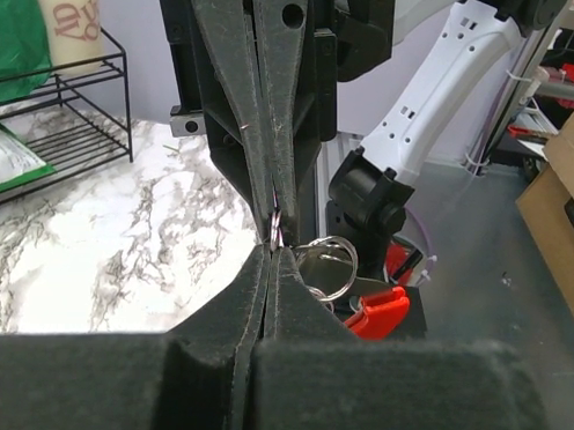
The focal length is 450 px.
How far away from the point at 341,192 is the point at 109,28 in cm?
48.6

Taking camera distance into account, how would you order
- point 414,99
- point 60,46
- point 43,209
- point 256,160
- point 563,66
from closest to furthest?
1. point 256,160
2. point 414,99
3. point 60,46
4. point 43,209
5. point 563,66

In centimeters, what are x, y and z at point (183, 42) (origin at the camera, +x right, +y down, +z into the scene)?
(-4.3, -7.2, 18.7)

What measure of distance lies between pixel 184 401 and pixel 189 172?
0.654 m

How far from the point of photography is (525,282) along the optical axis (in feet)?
2.042

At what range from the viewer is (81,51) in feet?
1.743

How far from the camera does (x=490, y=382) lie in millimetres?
32

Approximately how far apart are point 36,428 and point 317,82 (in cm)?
18.3

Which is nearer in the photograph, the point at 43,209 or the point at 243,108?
the point at 243,108

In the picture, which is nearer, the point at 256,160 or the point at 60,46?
the point at 256,160

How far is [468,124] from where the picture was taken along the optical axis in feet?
2.596

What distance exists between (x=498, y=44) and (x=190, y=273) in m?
0.412

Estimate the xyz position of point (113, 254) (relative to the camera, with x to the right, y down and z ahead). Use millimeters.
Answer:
(-204, 47, 537)

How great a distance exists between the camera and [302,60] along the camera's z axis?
0.185 metres

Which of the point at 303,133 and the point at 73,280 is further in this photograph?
the point at 73,280

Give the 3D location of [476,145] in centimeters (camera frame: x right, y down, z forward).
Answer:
(34.2, -12.7, 80.9)

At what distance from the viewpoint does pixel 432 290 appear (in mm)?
583

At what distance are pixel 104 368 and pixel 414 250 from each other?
0.633m

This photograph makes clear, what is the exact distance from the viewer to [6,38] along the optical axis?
46.0 centimetres

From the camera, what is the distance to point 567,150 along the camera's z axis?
614mm

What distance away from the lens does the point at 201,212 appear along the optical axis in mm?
619

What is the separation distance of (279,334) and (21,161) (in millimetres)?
538

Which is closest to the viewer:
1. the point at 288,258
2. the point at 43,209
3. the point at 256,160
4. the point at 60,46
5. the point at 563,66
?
the point at 288,258
